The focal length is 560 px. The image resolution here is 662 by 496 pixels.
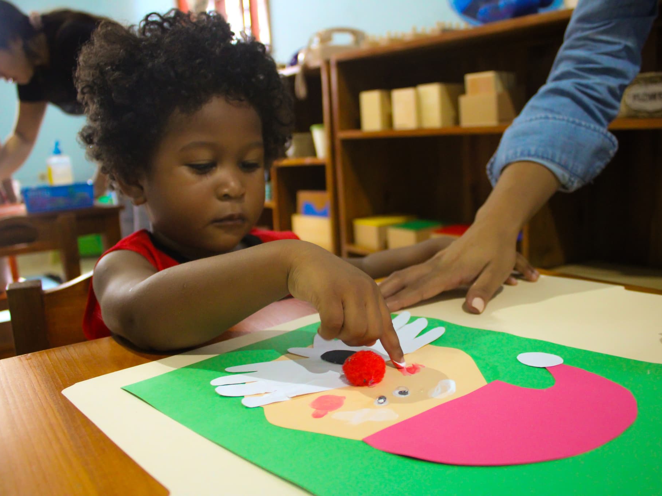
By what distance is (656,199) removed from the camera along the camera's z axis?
166 centimetres

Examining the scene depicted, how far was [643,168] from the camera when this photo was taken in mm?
1657

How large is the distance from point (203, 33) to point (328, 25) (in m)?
2.48

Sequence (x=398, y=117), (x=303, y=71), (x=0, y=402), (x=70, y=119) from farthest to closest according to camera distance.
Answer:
(x=70, y=119)
(x=303, y=71)
(x=398, y=117)
(x=0, y=402)

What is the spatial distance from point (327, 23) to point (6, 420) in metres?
3.08

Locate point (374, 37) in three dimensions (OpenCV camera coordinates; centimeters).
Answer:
(17, -84, 223)

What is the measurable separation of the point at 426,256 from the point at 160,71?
1.66 feet

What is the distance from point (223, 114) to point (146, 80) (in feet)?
0.41

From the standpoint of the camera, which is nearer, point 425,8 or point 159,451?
point 159,451

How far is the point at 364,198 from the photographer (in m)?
2.26

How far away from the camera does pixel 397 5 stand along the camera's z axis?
8.61 feet

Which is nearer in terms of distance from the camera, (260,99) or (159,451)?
(159,451)

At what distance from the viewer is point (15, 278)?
297 cm

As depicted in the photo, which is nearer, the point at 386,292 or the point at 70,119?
the point at 386,292

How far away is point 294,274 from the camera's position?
55 cm

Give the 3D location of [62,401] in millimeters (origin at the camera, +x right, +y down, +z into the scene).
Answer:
(-224, 128, 473)

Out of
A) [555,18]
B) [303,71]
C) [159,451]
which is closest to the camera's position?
[159,451]

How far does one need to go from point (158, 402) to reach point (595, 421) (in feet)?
1.09

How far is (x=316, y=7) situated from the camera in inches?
128

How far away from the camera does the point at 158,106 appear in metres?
0.82

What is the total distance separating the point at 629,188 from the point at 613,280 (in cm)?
39

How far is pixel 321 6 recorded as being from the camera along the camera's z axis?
10.5 ft

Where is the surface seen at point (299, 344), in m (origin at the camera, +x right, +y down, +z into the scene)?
(-0.03, 0.10, 0.59)
